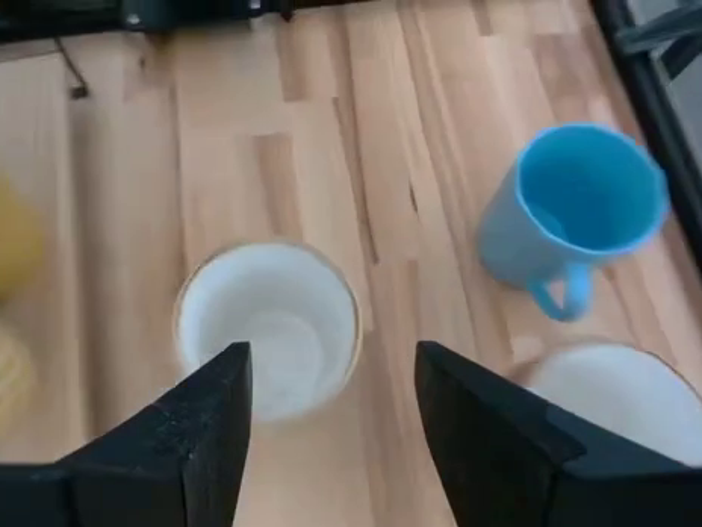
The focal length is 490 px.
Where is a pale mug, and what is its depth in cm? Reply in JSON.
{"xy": [268, 294], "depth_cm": 27.1}
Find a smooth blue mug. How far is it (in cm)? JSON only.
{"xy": [577, 209], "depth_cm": 35.0}
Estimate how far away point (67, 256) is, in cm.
33.8
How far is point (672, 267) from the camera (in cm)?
37.7
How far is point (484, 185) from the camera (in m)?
0.40
